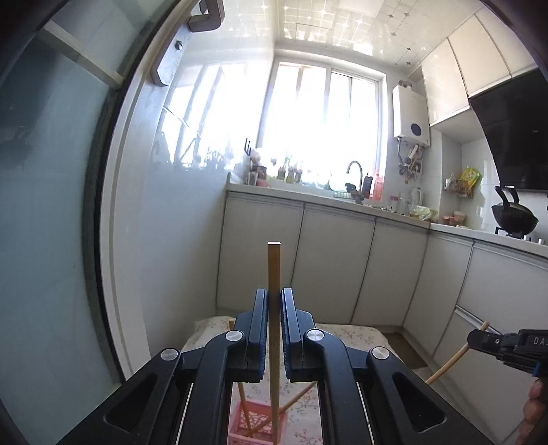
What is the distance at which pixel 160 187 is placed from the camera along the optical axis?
0.446 meters

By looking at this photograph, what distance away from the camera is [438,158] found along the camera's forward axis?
1233 mm

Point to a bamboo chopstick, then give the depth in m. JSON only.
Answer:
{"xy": [274, 267], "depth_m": 0.116}

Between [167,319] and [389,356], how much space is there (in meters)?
0.664

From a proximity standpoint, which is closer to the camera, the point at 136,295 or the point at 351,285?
the point at 136,295

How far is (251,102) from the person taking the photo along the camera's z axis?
3.788ft

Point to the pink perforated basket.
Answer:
(255, 423)

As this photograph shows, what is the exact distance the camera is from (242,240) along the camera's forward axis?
3.573ft

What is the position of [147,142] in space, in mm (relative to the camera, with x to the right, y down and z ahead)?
(-154, -119, 200)

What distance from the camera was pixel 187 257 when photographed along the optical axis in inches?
27.02

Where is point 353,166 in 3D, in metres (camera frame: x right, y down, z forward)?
(0.550, -0.519, 1.352)

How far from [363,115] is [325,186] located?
864 millimetres

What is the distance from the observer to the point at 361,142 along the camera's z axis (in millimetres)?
1636

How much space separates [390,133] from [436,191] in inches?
24.92

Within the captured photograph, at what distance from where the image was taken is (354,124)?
1616mm

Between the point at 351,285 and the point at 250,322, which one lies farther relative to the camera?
the point at 351,285

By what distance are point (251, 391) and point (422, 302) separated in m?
1.137

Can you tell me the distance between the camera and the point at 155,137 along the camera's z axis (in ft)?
1.211

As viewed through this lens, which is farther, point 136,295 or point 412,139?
point 412,139
